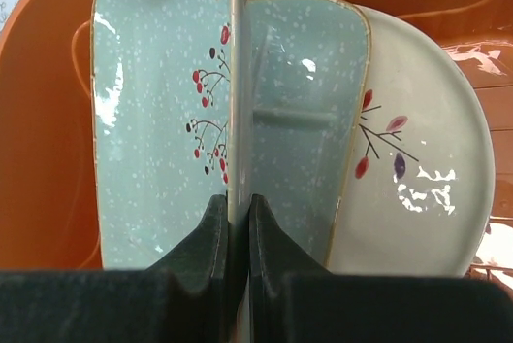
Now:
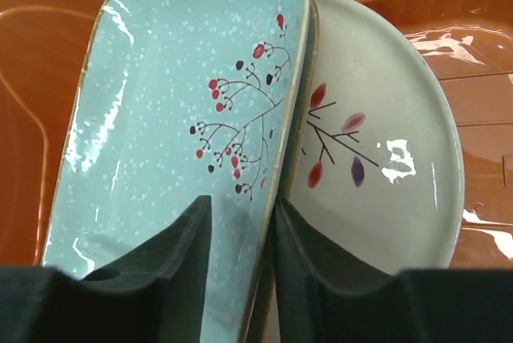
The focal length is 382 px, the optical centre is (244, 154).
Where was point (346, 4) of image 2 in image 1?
[392, 21]
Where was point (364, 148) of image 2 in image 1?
[405, 145]
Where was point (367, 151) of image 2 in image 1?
[408, 148]
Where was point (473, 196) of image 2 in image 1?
[501, 193]
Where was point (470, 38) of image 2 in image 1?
[498, 52]
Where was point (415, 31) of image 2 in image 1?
[448, 45]
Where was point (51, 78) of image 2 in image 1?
hidden
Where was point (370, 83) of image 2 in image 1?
[412, 89]
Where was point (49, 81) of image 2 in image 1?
hidden
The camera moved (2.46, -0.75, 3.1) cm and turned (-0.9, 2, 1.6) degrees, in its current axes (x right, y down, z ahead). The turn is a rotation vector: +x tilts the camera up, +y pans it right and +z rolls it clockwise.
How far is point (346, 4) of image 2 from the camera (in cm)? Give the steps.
Same point in image 1: (392, 21)
Lens distortion: small
Corrected for the turn = (392, 21) rotated by (0.9, -2, -1.6) degrees = (374, 12)
Parallax in x = 374 − 346 = 28 px
Pixels from centre = 374 − 244 = 130 px
Depth = (focal length × move right − pixels from centre × move ahead) ÷ parallax = (382 × 2.46 − 130 × 3.1) ÷ 28 = (939.72 − 403) ÷ 28 = 536.72 ÷ 28 = 19.2 cm
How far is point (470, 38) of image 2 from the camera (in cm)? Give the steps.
Same point in image 1: (498, 52)
Lens distortion: small
Corrected for the turn = (498, 52) rotated by (0.9, -2, -1.6) degrees = (477, 41)
Parallax in x = 477 − 470 = 7 px, too small to triangulate
Estimated depth ≈ 24.2 cm
